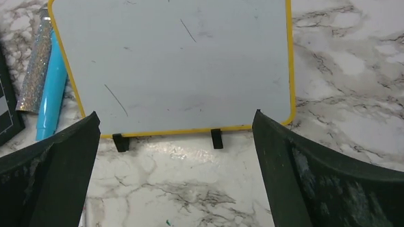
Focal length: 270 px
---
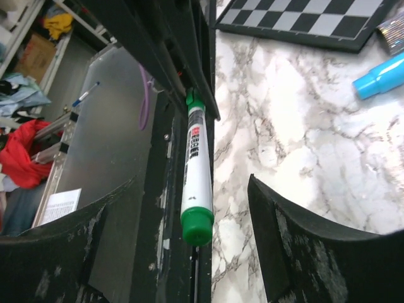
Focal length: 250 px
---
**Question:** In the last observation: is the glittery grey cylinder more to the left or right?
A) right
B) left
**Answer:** A

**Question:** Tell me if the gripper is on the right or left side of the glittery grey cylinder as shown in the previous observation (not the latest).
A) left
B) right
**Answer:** B

